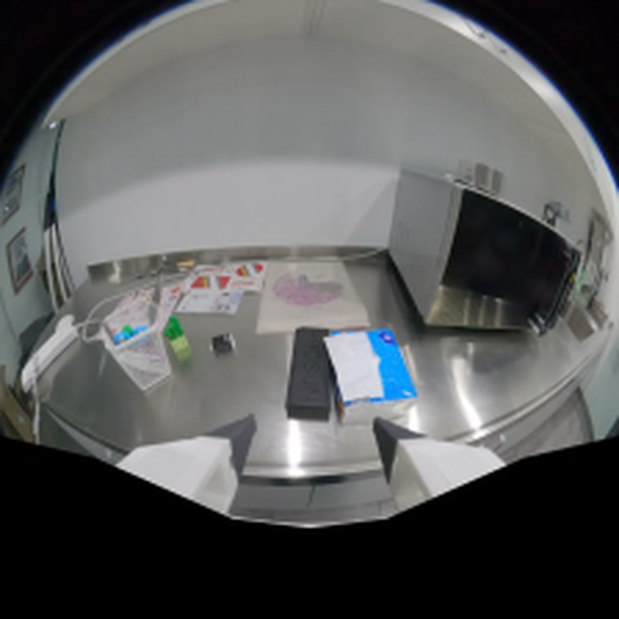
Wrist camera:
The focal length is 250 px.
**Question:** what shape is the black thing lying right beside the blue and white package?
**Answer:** it's a long rectangular block.

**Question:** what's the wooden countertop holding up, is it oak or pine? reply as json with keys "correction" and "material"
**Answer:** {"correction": "the countertop isn't wooden, it's shiny metal", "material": "metal, looks like stainless steel"}

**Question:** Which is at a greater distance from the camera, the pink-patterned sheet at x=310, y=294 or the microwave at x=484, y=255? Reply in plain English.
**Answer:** The pink-patterned sheet.

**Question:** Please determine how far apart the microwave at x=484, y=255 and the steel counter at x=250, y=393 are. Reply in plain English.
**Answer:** Roughly 47.1 centimetres in a straight line.

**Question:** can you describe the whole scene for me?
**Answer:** a shiny metal counter runs along a plain pale wall, seen through a fisheye lens with two gripper fingers at the bottom. on it there are printed papers, a clear container with blue and green bits, a green item, a black block and a blue and white package. a big boxy appliance with a dark front, like a microwave, sits on the right.

